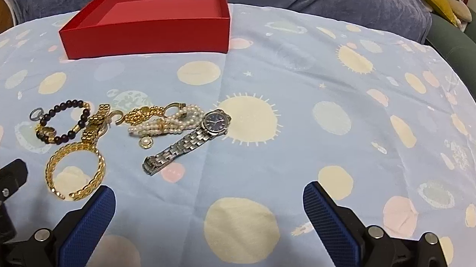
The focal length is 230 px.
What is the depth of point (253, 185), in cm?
17.2
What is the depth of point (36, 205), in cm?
14.8
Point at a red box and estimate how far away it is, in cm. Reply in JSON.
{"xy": [130, 5], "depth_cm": 43.4}
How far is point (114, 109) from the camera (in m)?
0.229
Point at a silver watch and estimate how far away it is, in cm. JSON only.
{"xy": [216, 122], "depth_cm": 20.9}
